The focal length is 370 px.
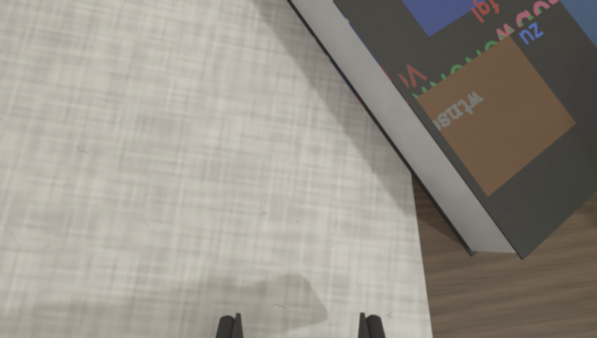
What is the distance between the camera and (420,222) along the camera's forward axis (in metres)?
0.163

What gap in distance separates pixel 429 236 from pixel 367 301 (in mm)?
40

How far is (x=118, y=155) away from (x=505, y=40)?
0.165 metres

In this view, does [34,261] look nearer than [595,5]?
Yes

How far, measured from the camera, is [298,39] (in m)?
0.170

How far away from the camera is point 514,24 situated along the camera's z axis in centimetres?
15.4

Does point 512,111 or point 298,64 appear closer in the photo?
point 512,111

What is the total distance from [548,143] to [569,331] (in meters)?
0.089

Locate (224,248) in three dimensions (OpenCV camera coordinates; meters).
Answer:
(-0.029, 0.032, 0.147)

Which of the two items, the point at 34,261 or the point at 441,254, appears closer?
the point at 34,261

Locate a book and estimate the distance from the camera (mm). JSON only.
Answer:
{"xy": [476, 104], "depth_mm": 144}

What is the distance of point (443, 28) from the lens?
14.8cm

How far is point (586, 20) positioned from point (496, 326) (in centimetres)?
14.0

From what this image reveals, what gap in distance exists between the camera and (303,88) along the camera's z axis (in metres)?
0.166

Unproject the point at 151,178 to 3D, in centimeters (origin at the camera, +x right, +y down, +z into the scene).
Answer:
(-5.9, 0.4, 14.7)

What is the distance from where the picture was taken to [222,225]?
0.148 metres

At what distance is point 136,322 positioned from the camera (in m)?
0.136

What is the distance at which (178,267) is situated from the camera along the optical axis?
0.142 m
